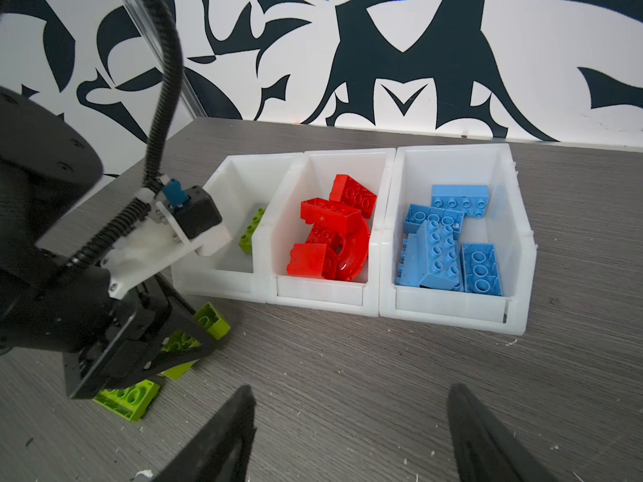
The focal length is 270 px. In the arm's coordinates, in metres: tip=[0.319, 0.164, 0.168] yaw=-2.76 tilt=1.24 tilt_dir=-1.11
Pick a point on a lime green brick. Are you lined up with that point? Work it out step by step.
Lime green brick: pixel (207, 315)
Where the gripper would land if it went straight down: (393, 463)
Error right in the picture ≈ -0.184 m
Error up in the picture ≈ 0.121 m
Picture right, in the arm's axes = (cos(yaw), sin(yaw)) = (cos(-2.76), sin(-2.76)) = (-0.928, -0.372)
Picture up, in the arm's axes = (-sin(yaw), cos(yaw)) = (0.372, -0.928)
Move = error right × picture right + error up × picture up = -0.184 × (-0.928, -0.372) + 0.121 × (0.372, -0.928) = (0.216, -0.044) m
Goal = tip + move = (0.319, 0.164) + (0.216, -0.044) = (0.535, 0.120) m
Distance to move = √(0.216² + (-0.044)²) = 0.220 m
Lined up (within 0.02 m)? 0.220 ≥ 0.02, so no
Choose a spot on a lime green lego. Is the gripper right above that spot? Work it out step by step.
Lime green lego: pixel (127, 402)
Where the gripper would land if it went straight down: (393, 463)
Error right in the picture ≈ -0.249 m
Error up in the picture ≈ 0.048 m
Picture right, in the arm's axes = (cos(yaw), sin(yaw)) = (cos(-2.76), sin(-2.76)) = (-0.928, -0.372)
Picture up, in the arm's axes = (-sin(yaw), cos(yaw)) = (0.372, -0.928)
Move = error right × picture right + error up × picture up = -0.249 × (-0.928, -0.372) + 0.048 × (0.372, -0.928) = (0.249, 0.048) m
Goal = tip + move = (0.319, 0.164) + (0.249, 0.048) = (0.568, 0.212) m
Distance to move = √(0.249² + 0.048²) = 0.254 m
Lined up (within 0.02 m)? 0.254 ≥ 0.02, so no
